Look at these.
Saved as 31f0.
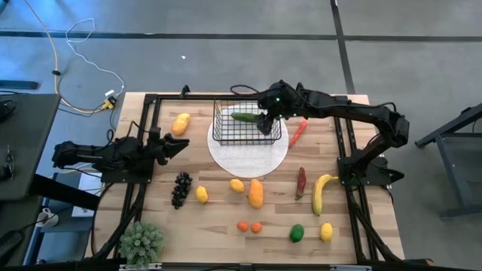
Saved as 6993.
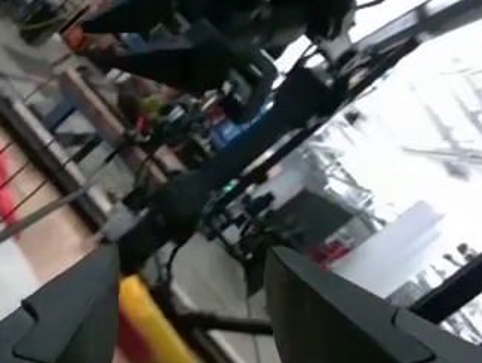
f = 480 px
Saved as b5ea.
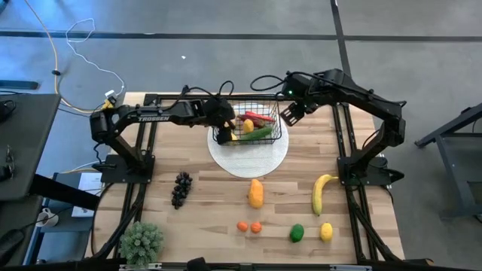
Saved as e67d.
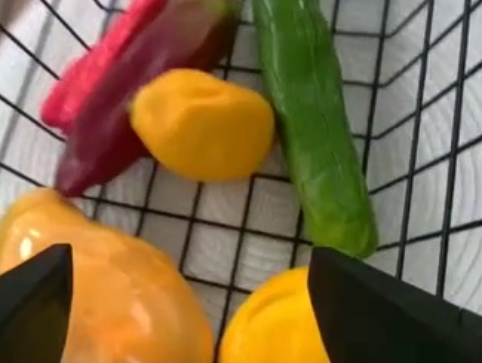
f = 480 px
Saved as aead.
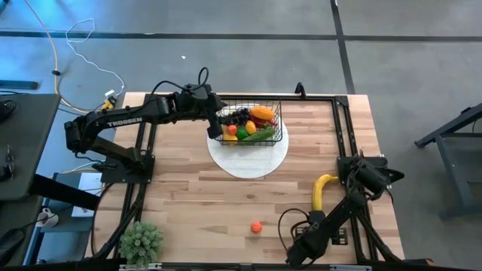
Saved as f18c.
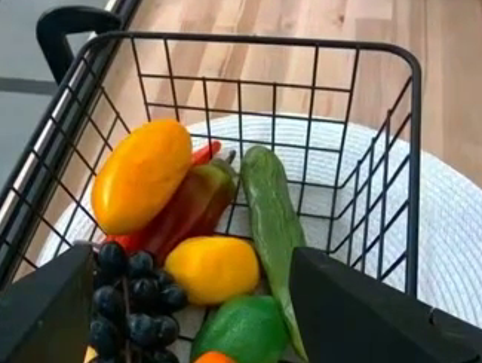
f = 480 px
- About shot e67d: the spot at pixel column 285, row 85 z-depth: 22.2 cm
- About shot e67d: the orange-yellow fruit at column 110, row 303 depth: 17.8 cm
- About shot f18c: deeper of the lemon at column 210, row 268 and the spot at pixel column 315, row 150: the spot at pixel column 315, row 150
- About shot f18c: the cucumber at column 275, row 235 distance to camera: 33.9 cm
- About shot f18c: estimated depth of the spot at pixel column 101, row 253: 29.7 cm
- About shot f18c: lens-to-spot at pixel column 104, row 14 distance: 50.1 cm
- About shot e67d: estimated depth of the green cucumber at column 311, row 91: 22.0 cm
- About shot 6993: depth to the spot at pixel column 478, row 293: 79.7 cm
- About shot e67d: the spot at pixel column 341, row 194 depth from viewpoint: 20.5 cm
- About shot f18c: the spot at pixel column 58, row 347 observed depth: 7.4 cm
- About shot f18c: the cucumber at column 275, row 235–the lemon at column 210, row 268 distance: 5.3 cm
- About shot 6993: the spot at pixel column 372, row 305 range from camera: 8.1 cm
